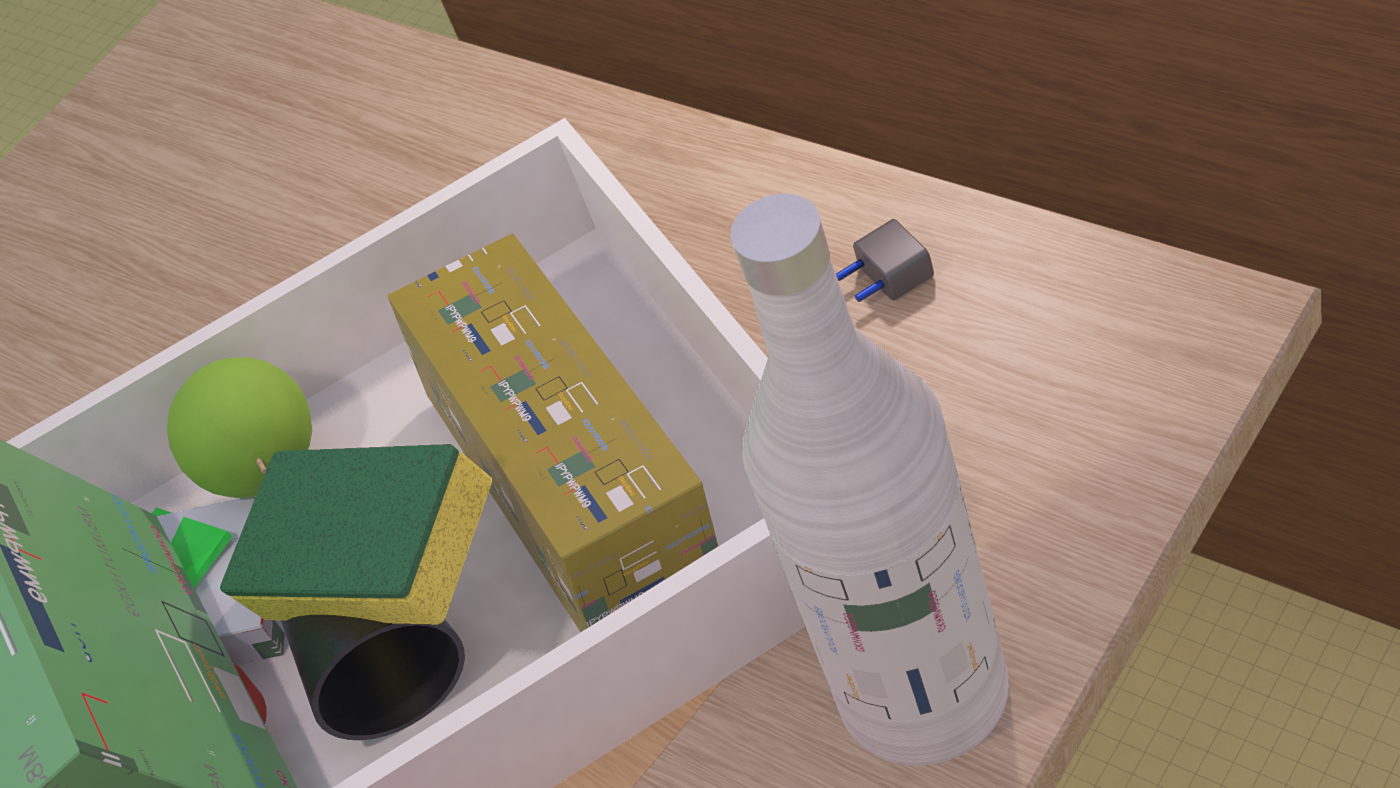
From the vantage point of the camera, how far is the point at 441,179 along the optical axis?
3.860 ft

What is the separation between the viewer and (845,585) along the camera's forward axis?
76.2 centimetres

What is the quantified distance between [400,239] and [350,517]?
0.208 metres

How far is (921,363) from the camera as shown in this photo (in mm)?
1004

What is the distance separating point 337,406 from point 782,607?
0.988ft

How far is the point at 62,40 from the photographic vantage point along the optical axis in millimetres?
2413

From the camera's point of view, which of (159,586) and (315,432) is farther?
(315,432)

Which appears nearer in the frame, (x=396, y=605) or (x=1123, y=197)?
(x=396, y=605)

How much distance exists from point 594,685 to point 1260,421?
342mm

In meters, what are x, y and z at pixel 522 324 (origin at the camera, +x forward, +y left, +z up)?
(0.974, 0.085, 0.033)

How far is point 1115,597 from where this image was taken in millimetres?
895

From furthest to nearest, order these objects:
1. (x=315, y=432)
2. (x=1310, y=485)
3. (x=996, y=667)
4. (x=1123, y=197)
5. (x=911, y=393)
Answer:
(x=1310, y=485) → (x=1123, y=197) → (x=315, y=432) → (x=996, y=667) → (x=911, y=393)

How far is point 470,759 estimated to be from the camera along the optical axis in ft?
2.831

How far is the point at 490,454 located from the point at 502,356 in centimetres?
5.6

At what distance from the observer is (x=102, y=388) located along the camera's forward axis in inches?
40.44

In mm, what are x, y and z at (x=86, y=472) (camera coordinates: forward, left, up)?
(1046, 316, -40)

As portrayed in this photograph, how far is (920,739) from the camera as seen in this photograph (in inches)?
33.48
